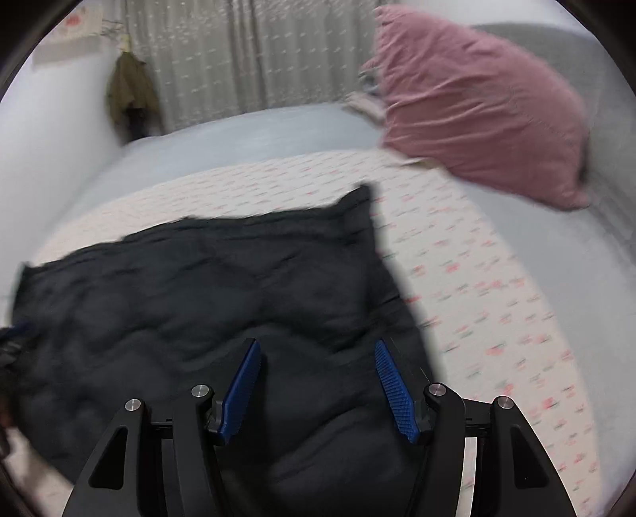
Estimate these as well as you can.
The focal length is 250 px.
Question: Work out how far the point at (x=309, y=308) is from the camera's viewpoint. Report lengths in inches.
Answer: approx. 7.6 inches

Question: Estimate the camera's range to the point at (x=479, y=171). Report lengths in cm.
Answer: approx. 37.8 centimetres

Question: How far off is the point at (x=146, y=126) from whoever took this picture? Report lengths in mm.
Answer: approx. 1481 millimetres

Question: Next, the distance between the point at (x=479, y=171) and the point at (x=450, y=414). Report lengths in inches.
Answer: approx. 19.5 inches

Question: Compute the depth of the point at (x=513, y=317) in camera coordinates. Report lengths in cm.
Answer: approx. 19.9 centimetres

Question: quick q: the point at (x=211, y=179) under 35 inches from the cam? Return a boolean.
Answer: true

